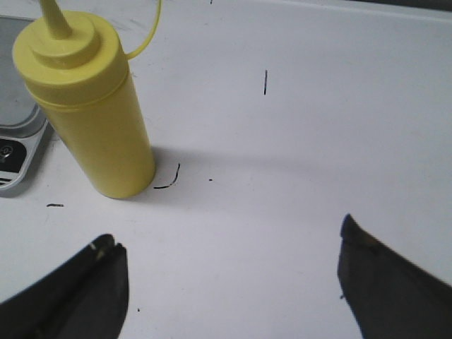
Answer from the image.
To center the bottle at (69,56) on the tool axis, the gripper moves 8.9 cm left and 5.7 cm up.
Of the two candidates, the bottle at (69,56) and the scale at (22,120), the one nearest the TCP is the bottle.
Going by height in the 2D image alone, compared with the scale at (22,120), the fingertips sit lower.
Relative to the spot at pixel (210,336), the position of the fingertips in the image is higher.
